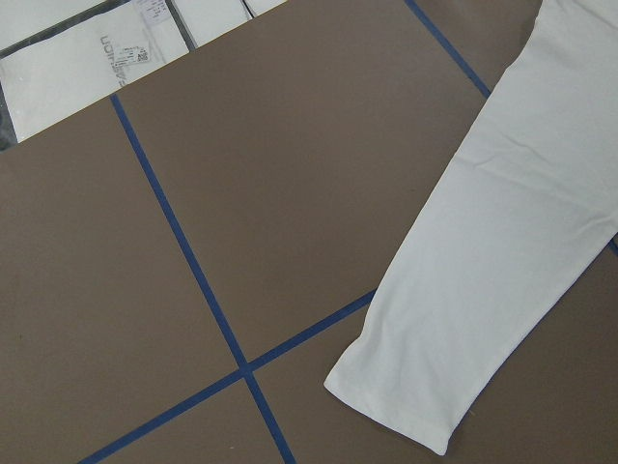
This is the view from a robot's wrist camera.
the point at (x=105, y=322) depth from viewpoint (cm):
50.0
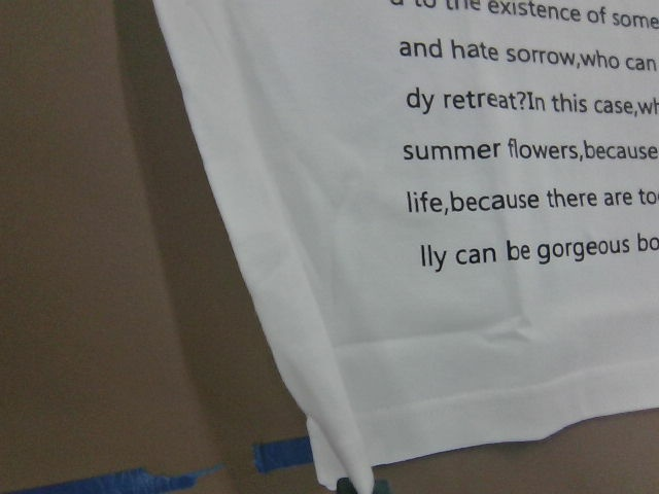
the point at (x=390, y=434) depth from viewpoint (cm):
18.9
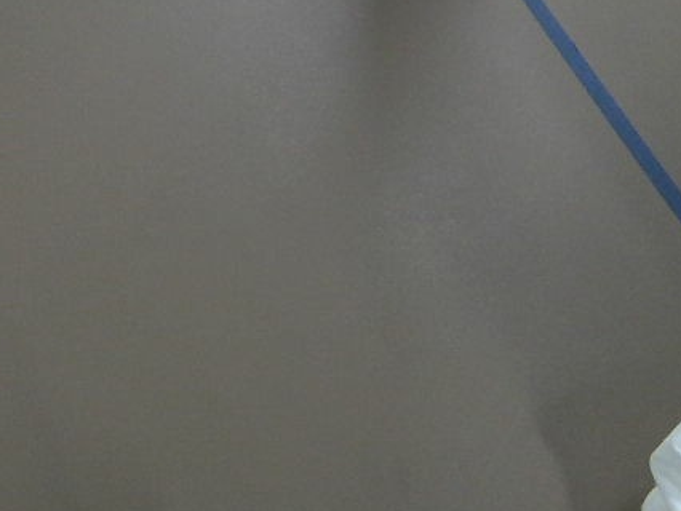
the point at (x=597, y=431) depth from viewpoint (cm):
29.9
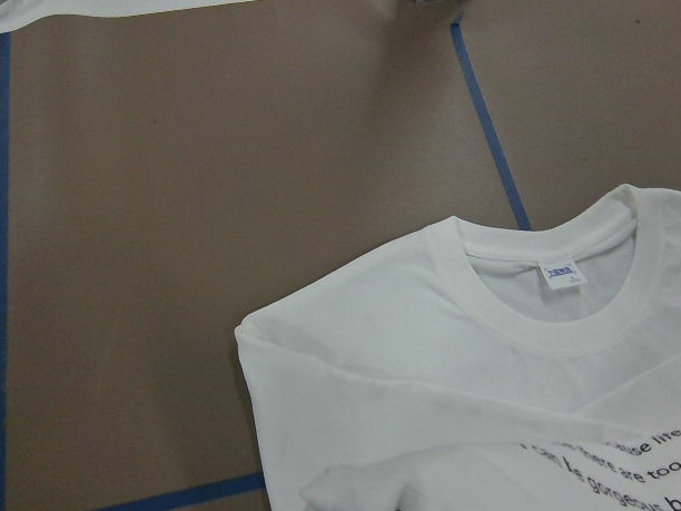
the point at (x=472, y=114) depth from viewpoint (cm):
45.1
